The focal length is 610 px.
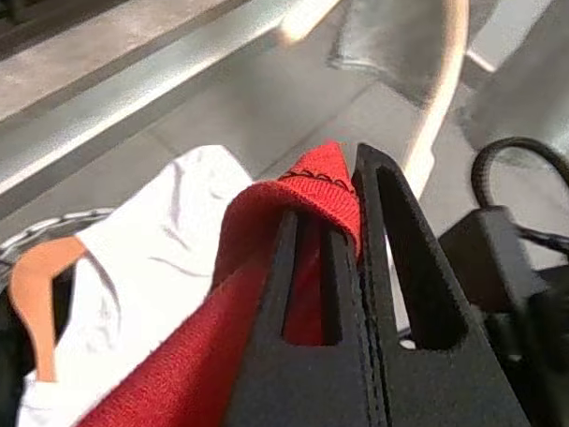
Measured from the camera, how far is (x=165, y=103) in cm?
127.0

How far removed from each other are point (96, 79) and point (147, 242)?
15.31 inches

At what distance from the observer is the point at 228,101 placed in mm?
1366

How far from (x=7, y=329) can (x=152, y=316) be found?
0.566ft

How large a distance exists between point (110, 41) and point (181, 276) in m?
0.485

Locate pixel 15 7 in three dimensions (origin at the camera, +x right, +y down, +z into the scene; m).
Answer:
(-0.404, -0.310, 0.901)

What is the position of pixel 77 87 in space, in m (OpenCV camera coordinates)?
(-0.330, -0.201, 0.962)

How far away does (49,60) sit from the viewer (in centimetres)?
94.9

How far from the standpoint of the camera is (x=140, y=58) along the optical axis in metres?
1.035

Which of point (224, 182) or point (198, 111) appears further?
point (198, 111)

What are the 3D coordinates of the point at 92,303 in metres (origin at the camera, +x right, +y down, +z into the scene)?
(-0.227, 0.106, 0.725)

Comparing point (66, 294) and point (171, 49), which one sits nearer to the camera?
point (66, 294)

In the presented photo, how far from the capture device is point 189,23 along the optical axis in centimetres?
107.9

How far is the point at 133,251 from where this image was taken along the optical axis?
72.6 centimetres

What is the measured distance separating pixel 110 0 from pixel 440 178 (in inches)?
31.50

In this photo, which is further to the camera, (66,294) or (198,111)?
(198,111)

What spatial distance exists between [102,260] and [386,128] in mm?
889

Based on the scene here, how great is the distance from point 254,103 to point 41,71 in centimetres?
54.3

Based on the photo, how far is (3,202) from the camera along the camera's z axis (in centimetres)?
105.5

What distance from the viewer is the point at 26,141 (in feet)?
3.313

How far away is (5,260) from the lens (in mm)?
713
